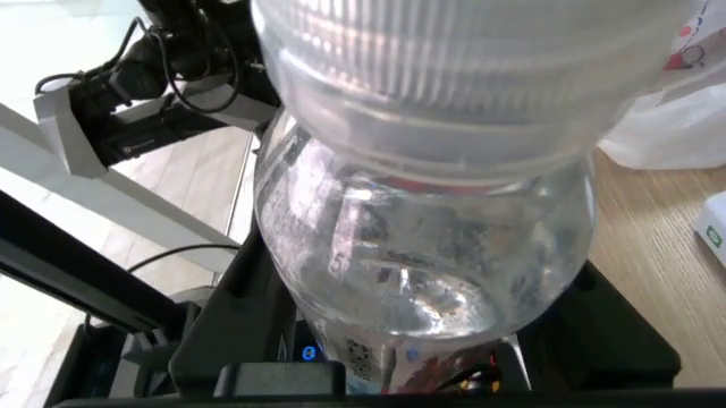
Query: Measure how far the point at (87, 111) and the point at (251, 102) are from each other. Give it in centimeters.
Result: 20.2
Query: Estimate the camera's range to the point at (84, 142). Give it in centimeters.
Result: 47.3
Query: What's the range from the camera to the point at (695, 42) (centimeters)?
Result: 40.1
